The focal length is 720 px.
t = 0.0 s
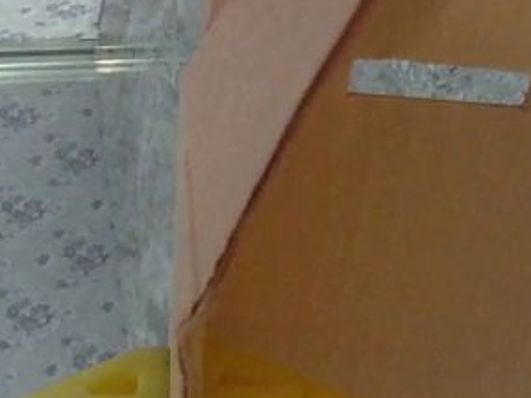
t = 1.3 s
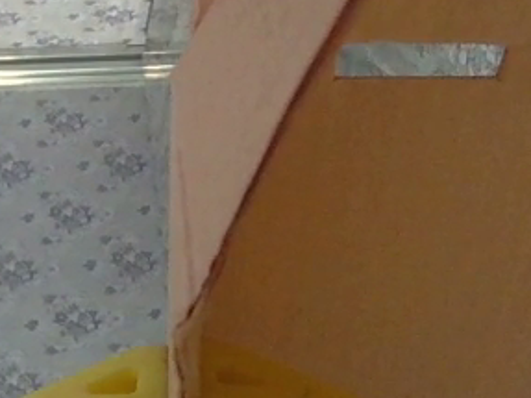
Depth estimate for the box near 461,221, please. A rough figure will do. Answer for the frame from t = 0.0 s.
It's 13 centimeters away.
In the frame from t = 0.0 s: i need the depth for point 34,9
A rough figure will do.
Close to 76 centimeters.
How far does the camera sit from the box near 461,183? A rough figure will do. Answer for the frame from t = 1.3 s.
That's 11 centimeters.
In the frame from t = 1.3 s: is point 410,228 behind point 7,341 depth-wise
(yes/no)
No
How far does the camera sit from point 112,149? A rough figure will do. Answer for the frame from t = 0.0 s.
74 centimeters, roughly.
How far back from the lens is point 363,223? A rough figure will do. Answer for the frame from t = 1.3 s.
Approximately 11 centimeters.
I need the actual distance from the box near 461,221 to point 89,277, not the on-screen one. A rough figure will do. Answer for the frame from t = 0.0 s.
The distance is about 70 centimeters.
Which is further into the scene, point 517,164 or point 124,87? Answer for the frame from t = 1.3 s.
The farther one is point 124,87.
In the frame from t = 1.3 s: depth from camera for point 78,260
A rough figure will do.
78 centimeters or so.
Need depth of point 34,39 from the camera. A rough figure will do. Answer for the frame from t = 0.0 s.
82 centimeters or so.
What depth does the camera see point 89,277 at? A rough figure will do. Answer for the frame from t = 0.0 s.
Roughly 79 centimeters.
